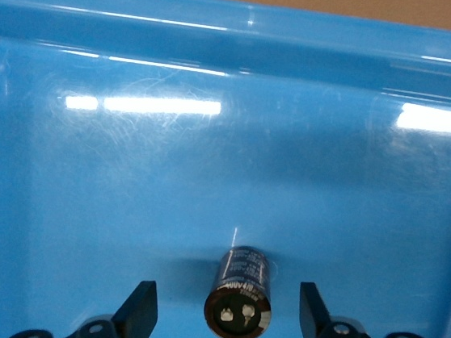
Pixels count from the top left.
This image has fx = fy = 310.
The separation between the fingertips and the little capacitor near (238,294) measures 3.3 cm.
